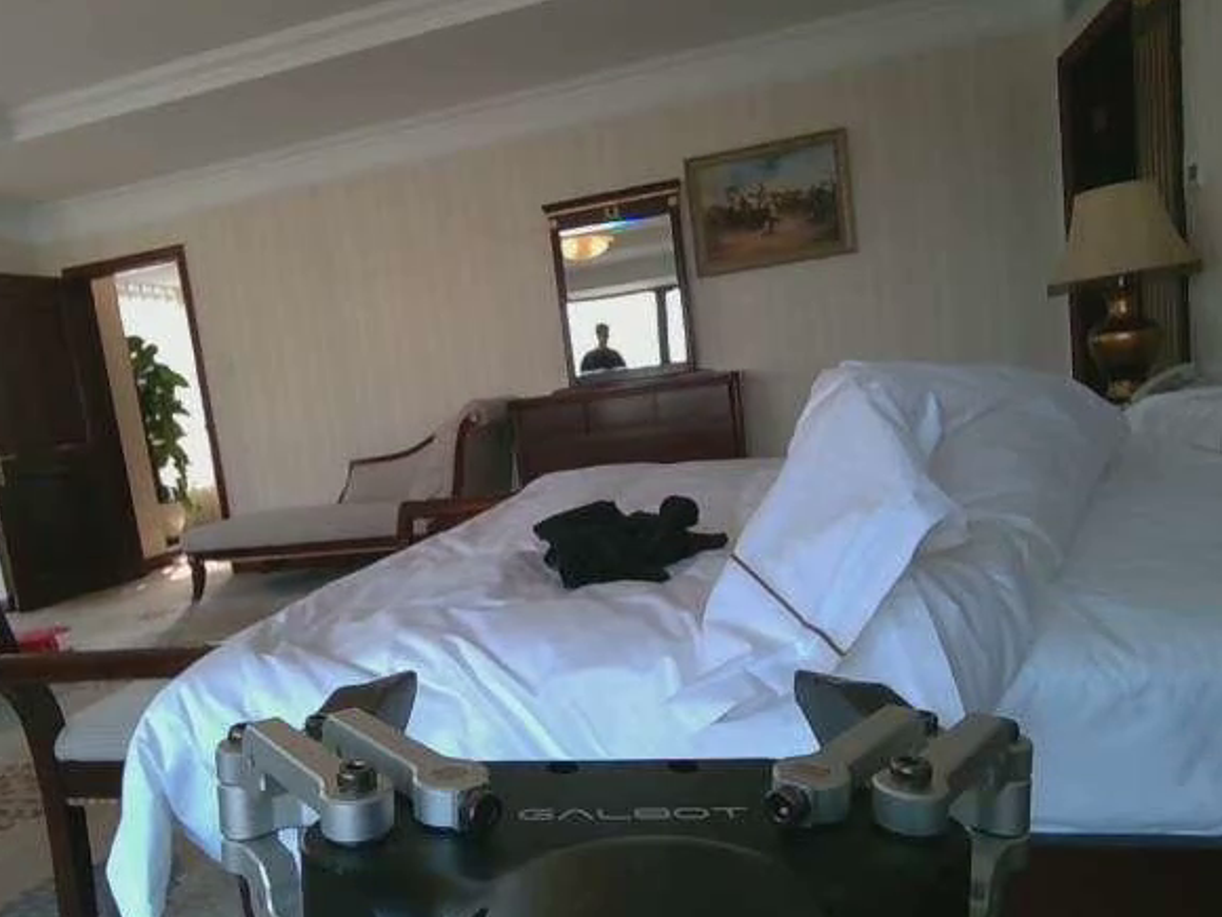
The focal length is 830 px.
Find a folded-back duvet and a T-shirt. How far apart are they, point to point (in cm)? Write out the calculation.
Folded-back duvet: pixel (835, 532), depth ~ 80.6 cm
T-shirt: pixel (614, 544), depth ~ 124.6 cm
Gap across the image ~ 19.1 cm
Depth gap = 124.6 - 80.6 = 44.0 cm
Total distance = sqrt(gap across the image**2 + depth gap**2) = sqrt(19.1**2 + 44.0**2) = 48.0 cm
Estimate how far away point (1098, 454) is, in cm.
132.8
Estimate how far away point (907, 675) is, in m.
0.79
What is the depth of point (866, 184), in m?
4.05
